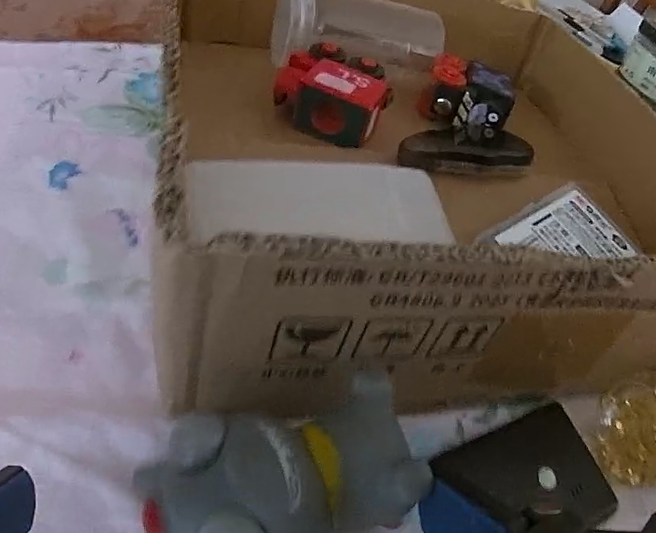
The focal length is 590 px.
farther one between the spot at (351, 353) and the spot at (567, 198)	The spot at (567, 198)
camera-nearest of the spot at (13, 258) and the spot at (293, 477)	The spot at (293, 477)
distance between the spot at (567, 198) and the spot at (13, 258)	0.25 metres
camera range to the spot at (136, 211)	0.23 metres
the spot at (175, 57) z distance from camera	0.19 metres
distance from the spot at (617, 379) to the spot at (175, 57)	0.21 metres
